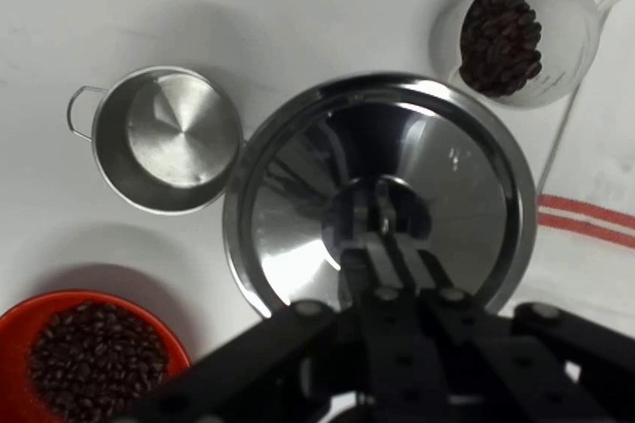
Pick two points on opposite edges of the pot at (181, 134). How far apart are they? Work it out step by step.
Actual size ≈ 9.6 cm
Edge pixels: (96, 161), (240, 118)
Size in the image = √((240 − 96)² + (161 − 118)²) = 150 px
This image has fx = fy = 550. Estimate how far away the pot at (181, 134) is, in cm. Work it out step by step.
Distance from the camera = focal length × actual size / size in the image = 550 × 9.6 / 150 = 35.2 cm
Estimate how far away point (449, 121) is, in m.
0.175
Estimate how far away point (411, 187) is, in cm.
18.0
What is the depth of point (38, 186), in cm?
42.0
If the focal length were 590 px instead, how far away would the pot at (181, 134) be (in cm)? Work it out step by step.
Distance from the camera = focal length × actual size / size in the image = 590 × 9.6 / 150 = 37.8 cm
